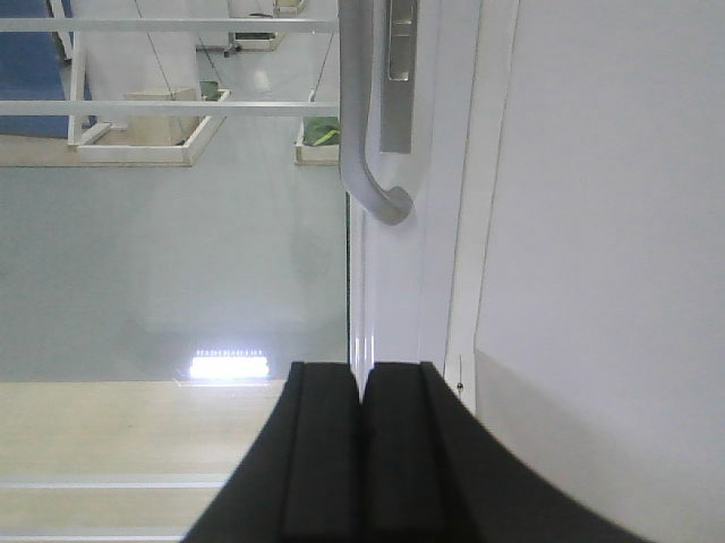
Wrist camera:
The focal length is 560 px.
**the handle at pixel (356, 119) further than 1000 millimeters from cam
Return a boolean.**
False

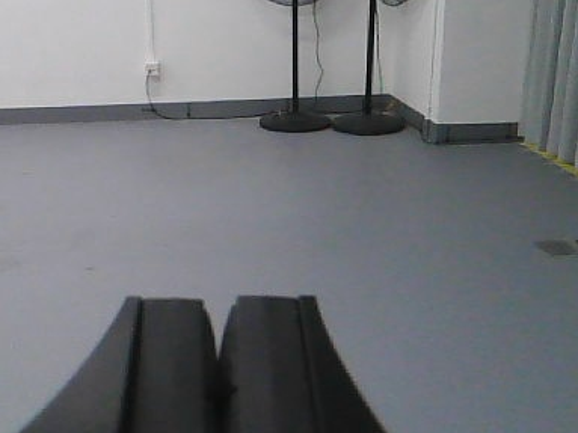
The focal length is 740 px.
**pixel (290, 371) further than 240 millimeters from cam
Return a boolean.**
False

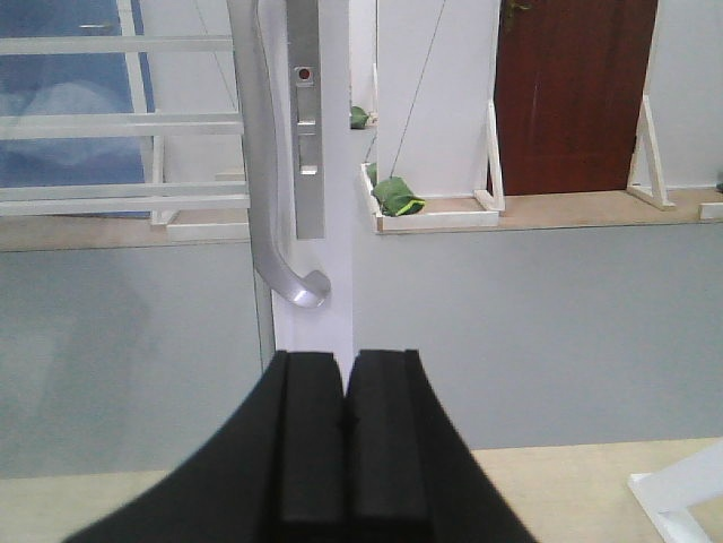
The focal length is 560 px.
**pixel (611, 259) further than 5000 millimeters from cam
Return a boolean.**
False

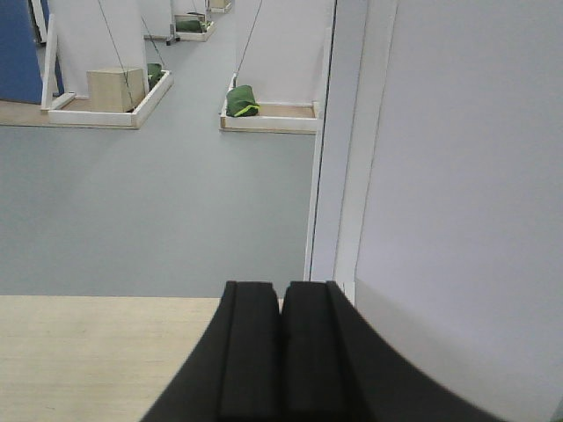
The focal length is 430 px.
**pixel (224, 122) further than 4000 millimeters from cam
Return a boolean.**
False

